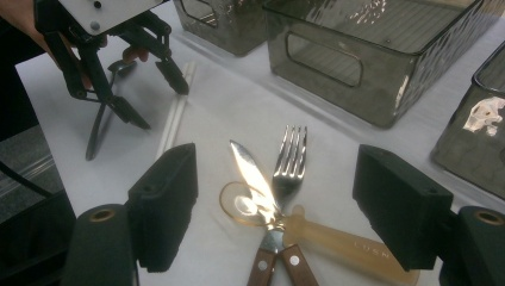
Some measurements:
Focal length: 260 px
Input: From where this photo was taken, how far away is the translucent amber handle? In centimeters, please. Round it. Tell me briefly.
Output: Looks like 15 centimetres.
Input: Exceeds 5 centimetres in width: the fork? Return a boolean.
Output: false
